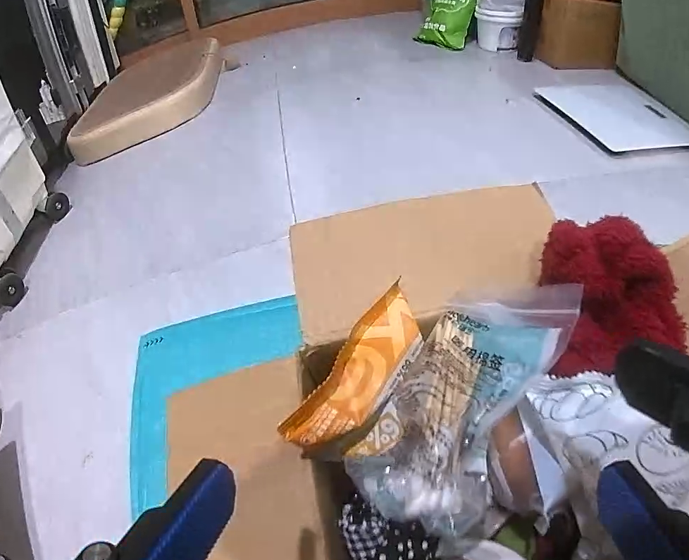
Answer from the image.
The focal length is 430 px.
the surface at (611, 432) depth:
4.8 inches
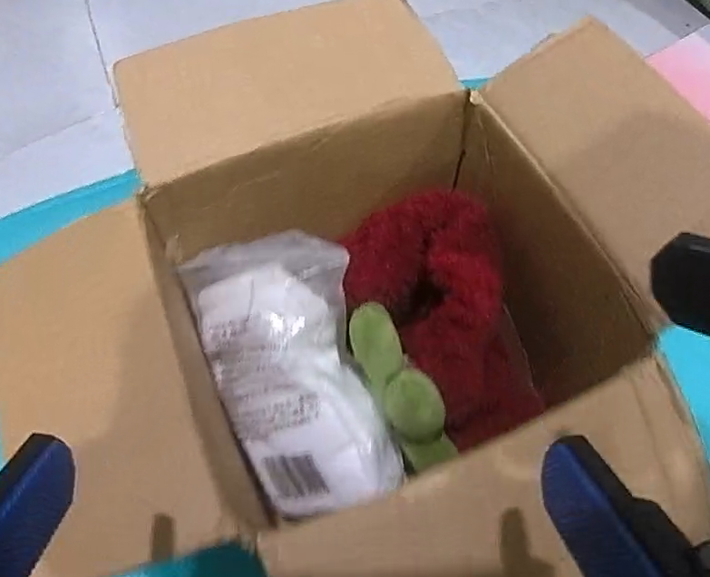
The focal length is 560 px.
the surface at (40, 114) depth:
18.8 inches
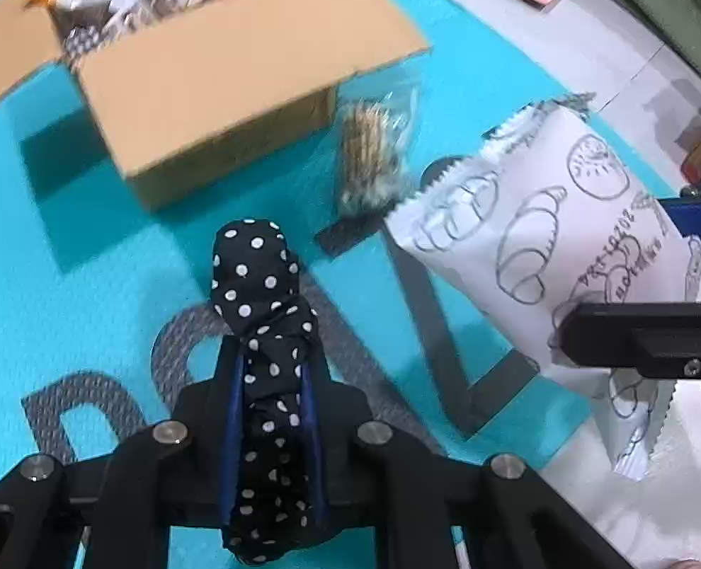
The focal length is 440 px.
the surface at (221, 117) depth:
6.1 inches
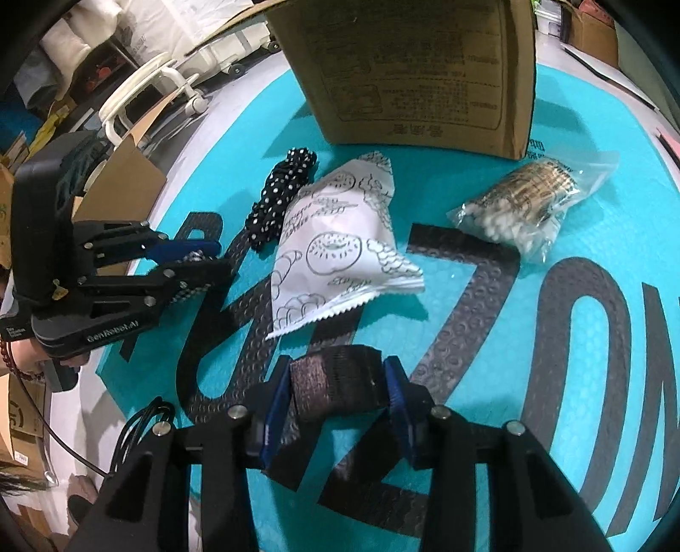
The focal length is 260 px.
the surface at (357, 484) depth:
4.1 inches
